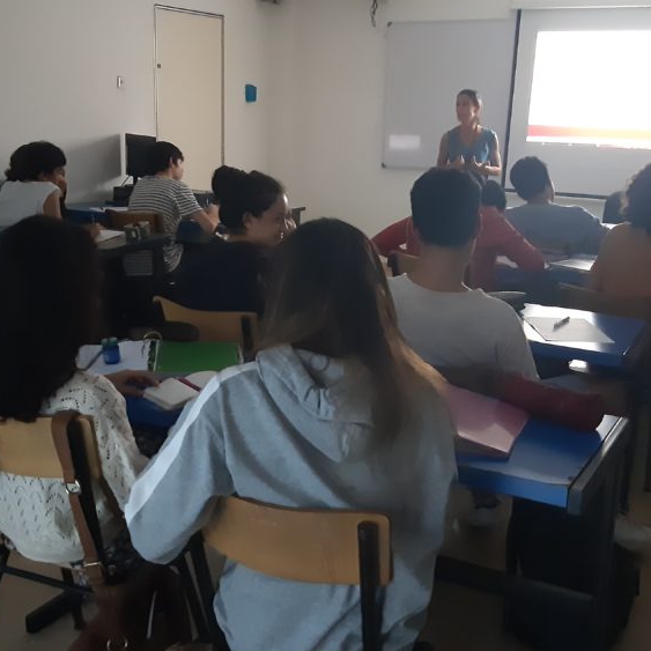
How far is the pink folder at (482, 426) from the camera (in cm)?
169.5
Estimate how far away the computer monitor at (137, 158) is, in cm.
580.9
